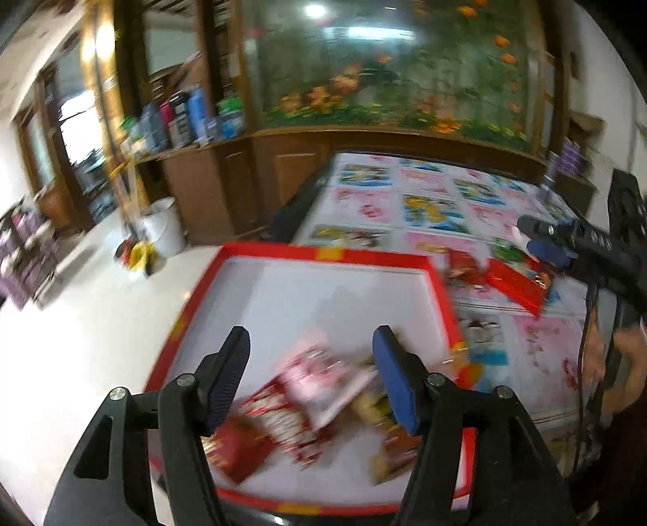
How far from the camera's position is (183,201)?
147.7cm

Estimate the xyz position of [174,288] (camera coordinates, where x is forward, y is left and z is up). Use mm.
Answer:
(1378, 940, -162)

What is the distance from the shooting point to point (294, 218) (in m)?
0.424

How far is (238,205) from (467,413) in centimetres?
160.3

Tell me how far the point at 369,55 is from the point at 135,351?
6.642 ft

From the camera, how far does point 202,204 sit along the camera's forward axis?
1.463m

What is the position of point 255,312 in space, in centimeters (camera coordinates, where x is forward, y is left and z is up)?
(24.7, 7.0, -5.1)

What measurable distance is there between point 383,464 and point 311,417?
63 millimetres

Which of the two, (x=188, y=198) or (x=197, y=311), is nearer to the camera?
(x=197, y=311)

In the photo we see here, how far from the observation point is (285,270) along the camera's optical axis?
0.979 feet

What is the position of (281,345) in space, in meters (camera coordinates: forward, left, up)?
(0.219, 0.038, -0.076)

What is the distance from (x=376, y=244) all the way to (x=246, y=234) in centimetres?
141.4

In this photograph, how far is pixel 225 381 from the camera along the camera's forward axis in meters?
0.078

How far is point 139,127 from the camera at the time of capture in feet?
3.842

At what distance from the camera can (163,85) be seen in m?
1.326

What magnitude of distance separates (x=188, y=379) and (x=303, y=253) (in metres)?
0.238

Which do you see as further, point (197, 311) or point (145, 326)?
point (145, 326)

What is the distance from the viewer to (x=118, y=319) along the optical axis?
3.825 ft

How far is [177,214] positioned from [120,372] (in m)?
1.142

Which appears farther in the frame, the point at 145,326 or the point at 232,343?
the point at 145,326

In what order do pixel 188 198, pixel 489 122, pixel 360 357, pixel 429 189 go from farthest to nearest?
pixel 188 198, pixel 489 122, pixel 429 189, pixel 360 357

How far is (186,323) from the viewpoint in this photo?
21.4 centimetres

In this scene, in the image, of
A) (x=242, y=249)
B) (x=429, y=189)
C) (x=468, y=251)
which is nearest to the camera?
(x=242, y=249)
